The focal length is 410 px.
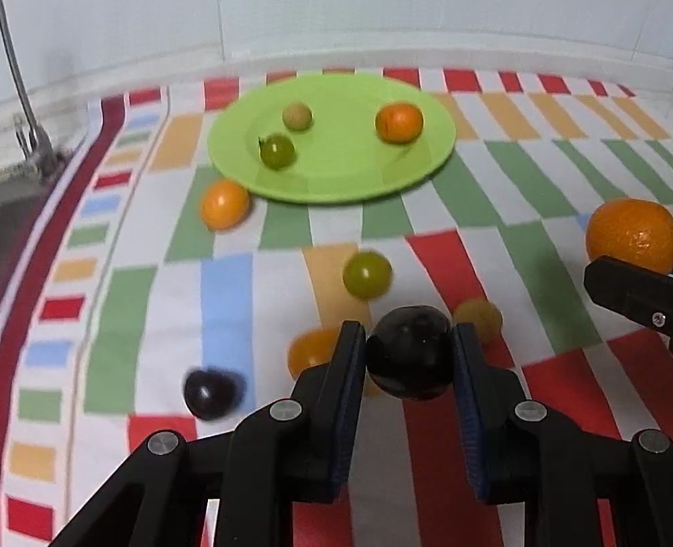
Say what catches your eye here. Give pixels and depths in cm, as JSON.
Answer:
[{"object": "orange fruit", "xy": [312, 352], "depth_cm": 19.3}, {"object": "tan fruit", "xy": [296, 117], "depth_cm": 34.9}, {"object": "green plate", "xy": [345, 177], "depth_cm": 31.4}, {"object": "green tomato", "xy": [276, 152], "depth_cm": 31.2}, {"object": "small orange", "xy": [399, 121], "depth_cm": 32.1}, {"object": "dark plum", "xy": [410, 362], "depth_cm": 11.0}]

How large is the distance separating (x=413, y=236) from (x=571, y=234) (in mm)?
121

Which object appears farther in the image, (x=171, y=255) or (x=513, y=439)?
(x=171, y=255)

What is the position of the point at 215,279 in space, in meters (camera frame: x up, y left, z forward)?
(-0.005, 0.079, 0.259)

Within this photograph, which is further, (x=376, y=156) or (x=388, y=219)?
(x=376, y=156)

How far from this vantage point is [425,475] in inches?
6.84

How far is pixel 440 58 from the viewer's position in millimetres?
430

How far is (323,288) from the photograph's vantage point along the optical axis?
25.0cm

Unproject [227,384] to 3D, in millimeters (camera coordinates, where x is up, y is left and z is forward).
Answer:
(-54, 54, 192)

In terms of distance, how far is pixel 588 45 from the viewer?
431 mm

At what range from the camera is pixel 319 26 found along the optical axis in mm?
403

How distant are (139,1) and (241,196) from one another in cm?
29.5

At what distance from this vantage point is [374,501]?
0.551 feet

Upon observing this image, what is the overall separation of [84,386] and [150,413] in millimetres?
51

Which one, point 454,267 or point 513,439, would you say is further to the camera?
point 454,267

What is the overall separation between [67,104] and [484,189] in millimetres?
489

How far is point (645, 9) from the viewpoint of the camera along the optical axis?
1.241ft

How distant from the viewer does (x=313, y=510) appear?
0.17 m
